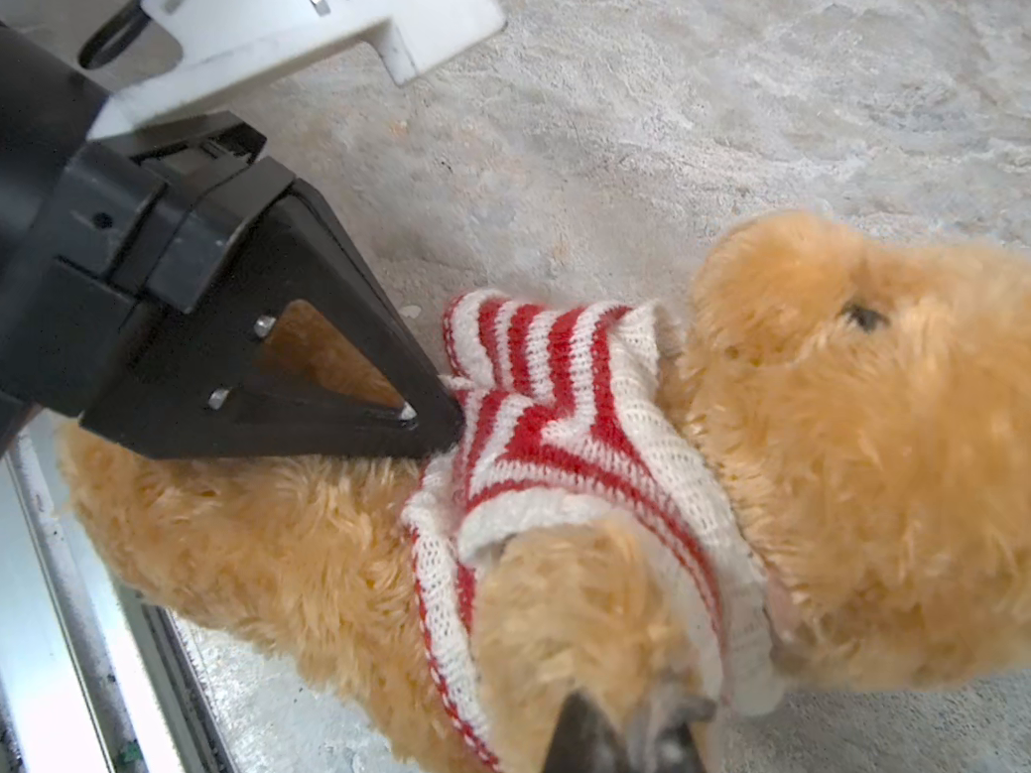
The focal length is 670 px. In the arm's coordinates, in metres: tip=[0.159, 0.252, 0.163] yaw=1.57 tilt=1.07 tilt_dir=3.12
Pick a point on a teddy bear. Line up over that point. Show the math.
Teddy bear: pixel (929, 472)
Going straight down, the gripper lands at: (583, 764)
Error right in the picture ≈ 0.071 m
Error up in the picture ≈ 0.042 m
Picture right, in the arm's axes = (cos(yaw), sin(yaw)) = (cos(1.57), sin(1.57)) = (0.001, 1.000)
Picture up, in the arm's axes = (-sin(yaw), cos(yaw)) = (-1.000, 0.001)
Move = error right * picture right + error up * picture up = 0.071 * (0.001, 1.000) + 0.042 * (-1.000, 0.001) = (-0.042, 0.071) m
Target = tip + move = (0.159, 0.252) + (-0.042, 0.071) = (0.117, 0.323) m
Distance to move = sqrt((-0.042)^2 + 0.071^2) = 0.082 m
Lined up before moving (within 0.02 m)? 0.082 >= 0.02, so no
